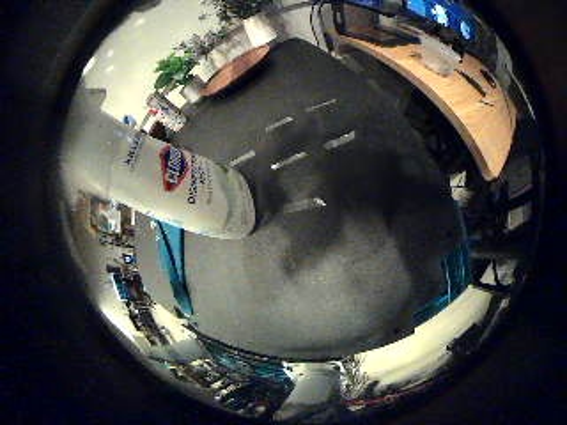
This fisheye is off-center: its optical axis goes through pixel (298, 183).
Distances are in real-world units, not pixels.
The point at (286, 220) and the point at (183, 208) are 105 mm apart.
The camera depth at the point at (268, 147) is 193 mm.
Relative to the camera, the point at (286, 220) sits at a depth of 150 mm.
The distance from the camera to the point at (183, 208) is 78 mm.
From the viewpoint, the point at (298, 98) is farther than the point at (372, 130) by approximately 58 mm.
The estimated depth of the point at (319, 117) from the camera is 185 mm.
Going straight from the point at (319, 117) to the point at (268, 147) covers 88 mm.
